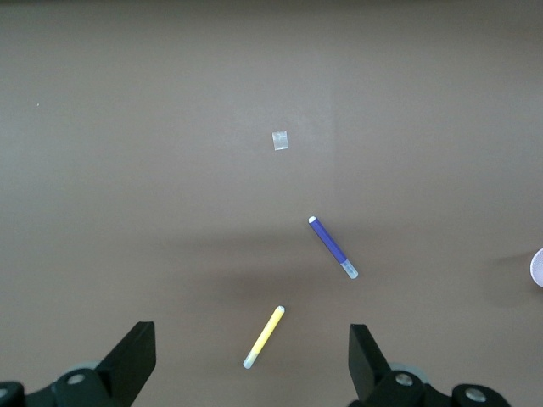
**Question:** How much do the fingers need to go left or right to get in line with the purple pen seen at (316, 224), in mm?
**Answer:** 82 mm right

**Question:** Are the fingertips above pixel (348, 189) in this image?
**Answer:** no

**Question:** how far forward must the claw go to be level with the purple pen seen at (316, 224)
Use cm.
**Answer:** 40.6 cm

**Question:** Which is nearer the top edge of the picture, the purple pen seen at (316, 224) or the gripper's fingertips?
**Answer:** the purple pen seen at (316, 224)

